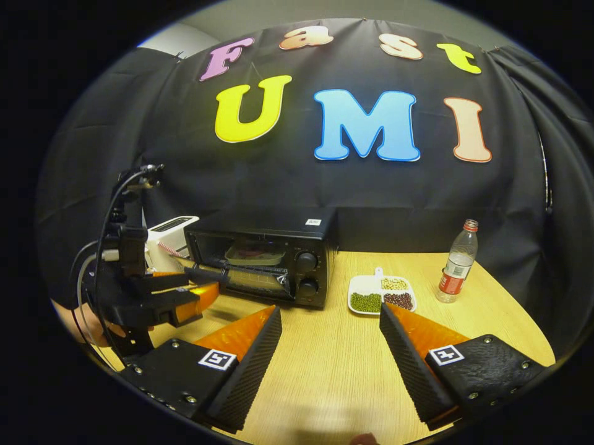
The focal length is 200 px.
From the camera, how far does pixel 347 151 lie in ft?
1.644

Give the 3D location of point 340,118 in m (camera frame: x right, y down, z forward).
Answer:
(0.111, -0.341, 0.486)

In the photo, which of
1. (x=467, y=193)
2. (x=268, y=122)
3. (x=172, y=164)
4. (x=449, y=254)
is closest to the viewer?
(x=449, y=254)

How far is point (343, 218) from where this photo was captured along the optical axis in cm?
55.4

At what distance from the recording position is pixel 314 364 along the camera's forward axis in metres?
0.230

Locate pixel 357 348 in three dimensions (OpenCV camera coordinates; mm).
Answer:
(90, 234, 250)

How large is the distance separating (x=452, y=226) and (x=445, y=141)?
29.5cm

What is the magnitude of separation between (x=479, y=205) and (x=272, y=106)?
0.744 m

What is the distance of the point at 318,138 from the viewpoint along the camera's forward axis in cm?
51.9

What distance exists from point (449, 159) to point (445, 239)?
279 millimetres

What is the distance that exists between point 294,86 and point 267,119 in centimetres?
15.9

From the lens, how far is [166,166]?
2.408 ft

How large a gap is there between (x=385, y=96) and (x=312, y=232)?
0.515m

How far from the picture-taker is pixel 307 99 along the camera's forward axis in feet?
1.649

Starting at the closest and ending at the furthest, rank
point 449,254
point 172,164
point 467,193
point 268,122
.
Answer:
point 449,254 → point 467,193 → point 268,122 → point 172,164

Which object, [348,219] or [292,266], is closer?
[292,266]

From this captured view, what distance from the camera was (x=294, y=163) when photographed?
21.91 inches

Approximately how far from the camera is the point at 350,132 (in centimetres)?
48.6

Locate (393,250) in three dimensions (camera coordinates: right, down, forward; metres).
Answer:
(0.291, 0.097, 0.541)

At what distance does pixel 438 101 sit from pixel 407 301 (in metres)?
0.662

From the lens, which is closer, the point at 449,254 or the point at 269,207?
the point at 449,254

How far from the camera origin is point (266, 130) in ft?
1.817

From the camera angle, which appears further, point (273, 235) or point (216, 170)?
point (216, 170)
